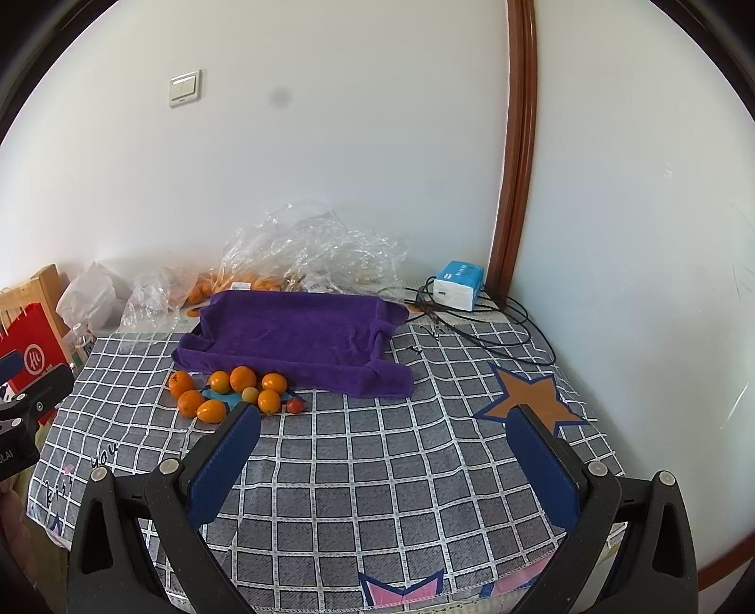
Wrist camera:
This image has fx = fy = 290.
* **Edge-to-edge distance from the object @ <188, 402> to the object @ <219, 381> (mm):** 27
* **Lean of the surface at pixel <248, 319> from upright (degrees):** 87
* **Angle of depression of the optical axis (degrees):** 31
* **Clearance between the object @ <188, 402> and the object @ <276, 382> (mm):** 88
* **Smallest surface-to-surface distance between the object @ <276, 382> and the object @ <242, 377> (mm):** 13
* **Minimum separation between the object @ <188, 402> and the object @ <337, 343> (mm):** 57
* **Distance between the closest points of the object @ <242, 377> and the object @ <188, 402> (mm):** 44
